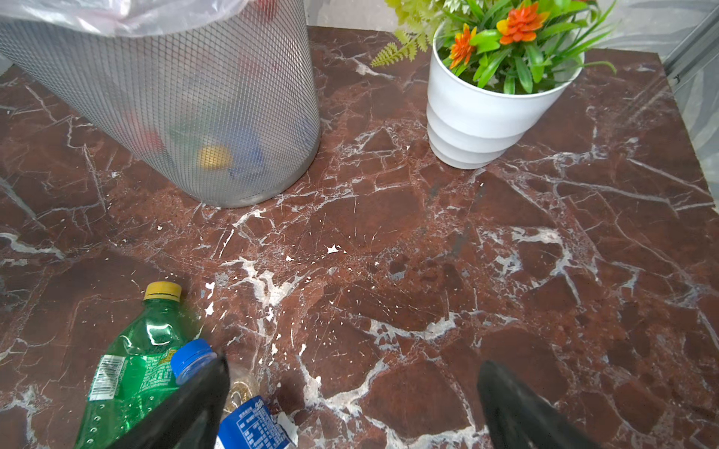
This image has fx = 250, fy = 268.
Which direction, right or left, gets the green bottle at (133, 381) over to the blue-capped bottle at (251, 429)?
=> right
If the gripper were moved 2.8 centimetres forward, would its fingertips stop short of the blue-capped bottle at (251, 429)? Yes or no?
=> yes
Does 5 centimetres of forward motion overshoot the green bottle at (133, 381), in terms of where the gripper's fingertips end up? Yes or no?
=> no
